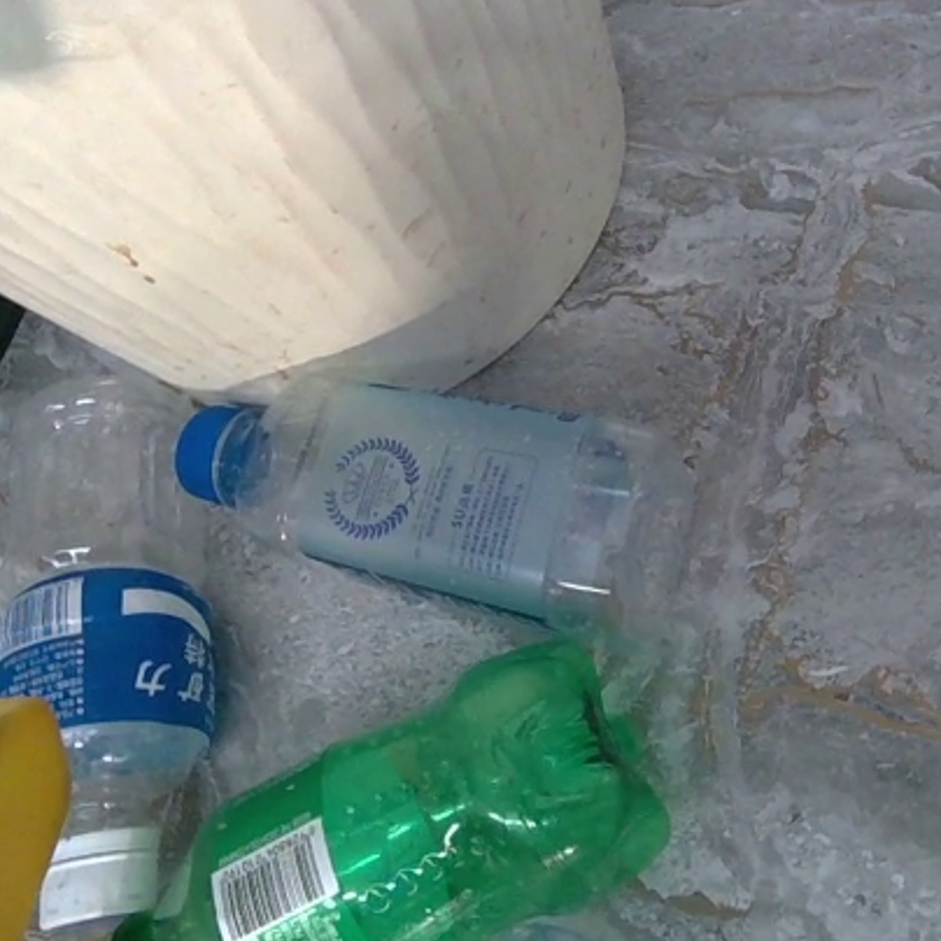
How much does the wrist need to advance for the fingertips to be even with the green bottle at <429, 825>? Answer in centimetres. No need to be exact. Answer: 8 centimetres
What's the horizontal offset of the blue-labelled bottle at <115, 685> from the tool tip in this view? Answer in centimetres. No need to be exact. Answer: 11 centimetres left
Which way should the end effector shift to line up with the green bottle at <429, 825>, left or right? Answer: Left
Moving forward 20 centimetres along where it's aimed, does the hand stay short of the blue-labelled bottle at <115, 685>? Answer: No
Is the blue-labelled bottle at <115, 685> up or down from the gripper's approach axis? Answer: Down
